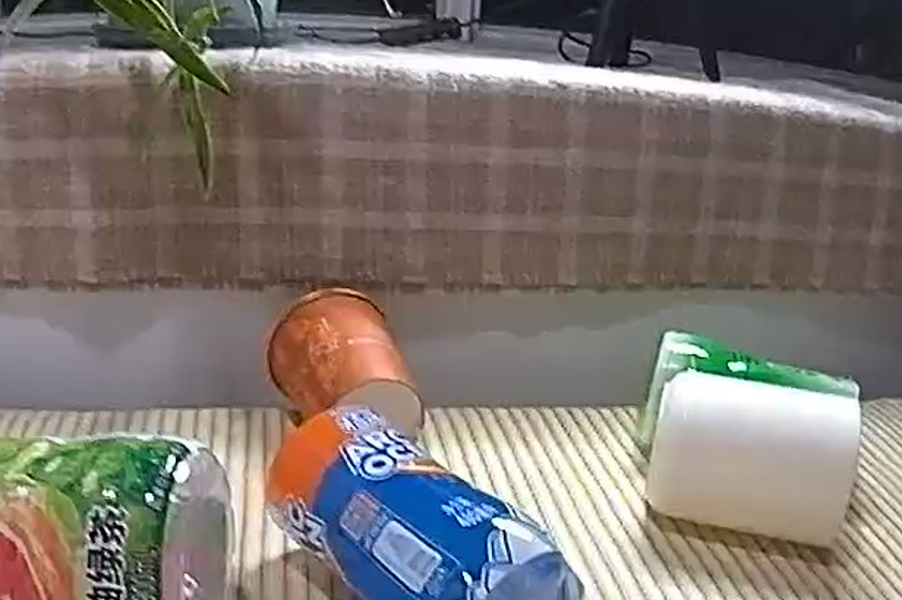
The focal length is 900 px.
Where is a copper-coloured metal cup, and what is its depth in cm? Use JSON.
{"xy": [330, 347], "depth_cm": 46.2}
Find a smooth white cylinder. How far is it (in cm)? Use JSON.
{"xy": [744, 452], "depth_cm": 38.4}
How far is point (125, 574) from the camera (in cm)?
25.8
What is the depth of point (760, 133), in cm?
53.7
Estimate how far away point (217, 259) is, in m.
0.52
